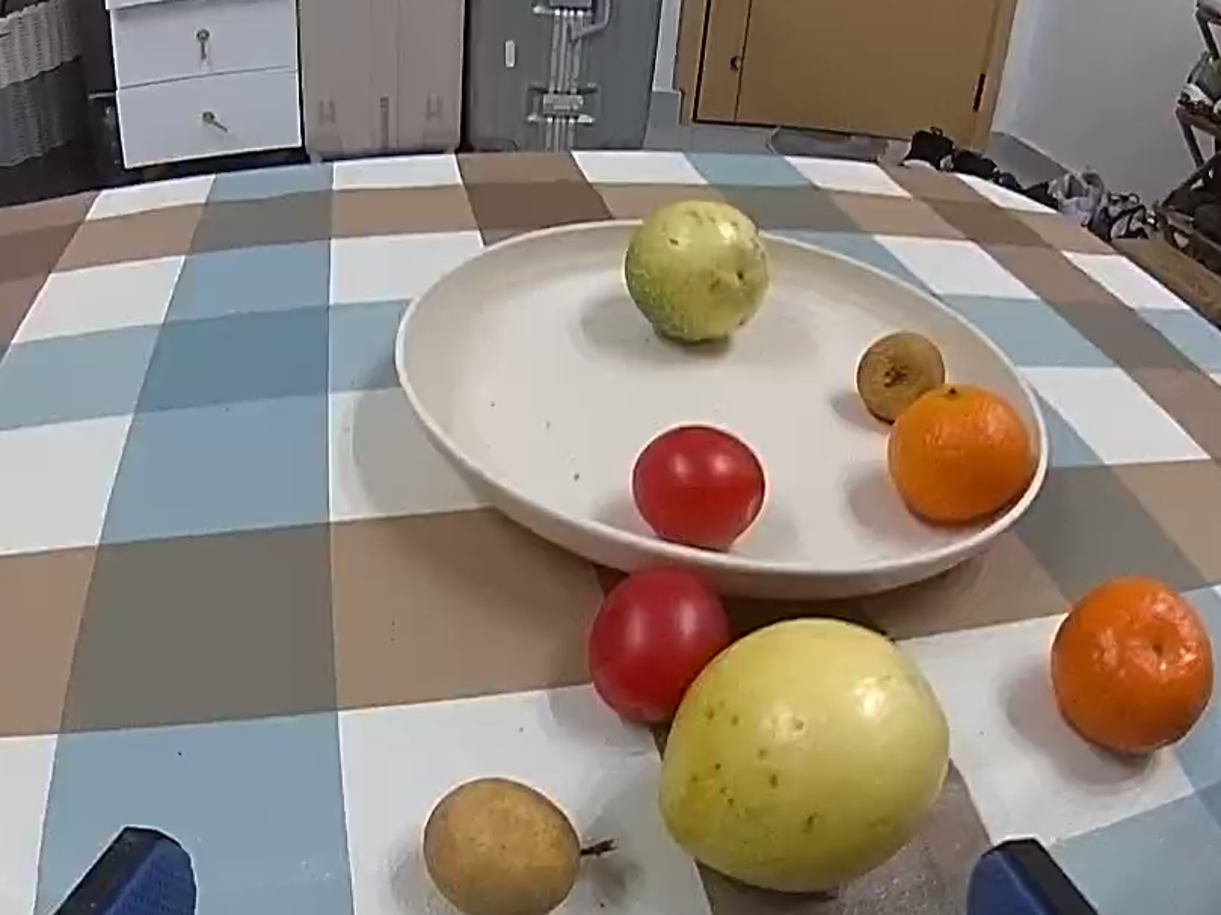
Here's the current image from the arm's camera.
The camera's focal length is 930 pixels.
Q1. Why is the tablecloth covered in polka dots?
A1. The tablecloth isn't polka-dotted; it has a checked pattern.

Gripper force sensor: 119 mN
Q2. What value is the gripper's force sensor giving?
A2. The gripper's force sensor reads 119 mN.

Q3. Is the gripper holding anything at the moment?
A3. No, the gripper isn't holding anything.

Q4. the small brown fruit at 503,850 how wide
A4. The small brown fruit at 503,850: about 3.2 centimeters.

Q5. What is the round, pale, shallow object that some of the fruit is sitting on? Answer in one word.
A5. Plate

